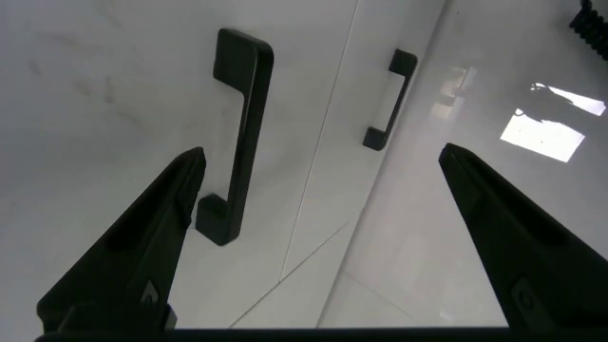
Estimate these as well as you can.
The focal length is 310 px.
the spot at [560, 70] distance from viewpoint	382 millimetres
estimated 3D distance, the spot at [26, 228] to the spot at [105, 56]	56 millimetres
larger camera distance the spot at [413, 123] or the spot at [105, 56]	the spot at [413, 123]
